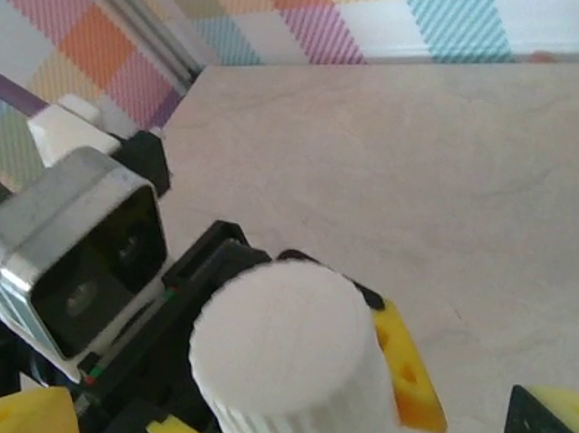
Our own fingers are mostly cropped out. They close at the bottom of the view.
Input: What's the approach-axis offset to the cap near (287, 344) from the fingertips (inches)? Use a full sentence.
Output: The along-axis distance from the fingertips to the cap near (287, 344) works out to 1.1 in.
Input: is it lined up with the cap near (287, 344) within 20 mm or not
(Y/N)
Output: Y
